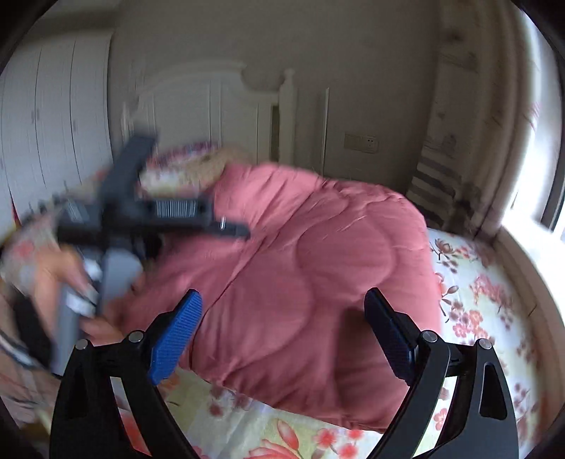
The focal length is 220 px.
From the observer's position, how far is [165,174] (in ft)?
1.69

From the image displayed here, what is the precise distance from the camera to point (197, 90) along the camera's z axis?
1.06 metres

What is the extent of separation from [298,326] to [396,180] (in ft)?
3.64

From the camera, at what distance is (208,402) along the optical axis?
0.14 meters

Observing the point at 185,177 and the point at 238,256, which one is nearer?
the point at 238,256

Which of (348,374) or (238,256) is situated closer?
(348,374)

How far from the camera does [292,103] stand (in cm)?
94.8

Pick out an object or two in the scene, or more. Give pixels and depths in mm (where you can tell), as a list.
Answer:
- coat [310,268]: 142 mm
- flowered bedsheet [487,299]

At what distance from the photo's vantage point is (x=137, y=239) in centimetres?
11.1

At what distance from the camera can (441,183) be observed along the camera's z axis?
64.8 cm

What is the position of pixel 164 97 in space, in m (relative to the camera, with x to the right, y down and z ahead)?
(-0.845, -0.966, 1.144)

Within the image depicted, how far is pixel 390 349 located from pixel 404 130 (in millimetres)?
1114

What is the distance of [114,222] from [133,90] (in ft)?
6.74

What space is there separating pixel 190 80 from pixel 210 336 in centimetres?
149.2

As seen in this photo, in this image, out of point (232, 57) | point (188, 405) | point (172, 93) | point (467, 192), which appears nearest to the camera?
point (188, 405)

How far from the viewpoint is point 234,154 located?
1087 mm

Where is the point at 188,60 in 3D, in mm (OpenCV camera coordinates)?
(-631, -1151, 997)

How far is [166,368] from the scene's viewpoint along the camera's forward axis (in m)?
0.06
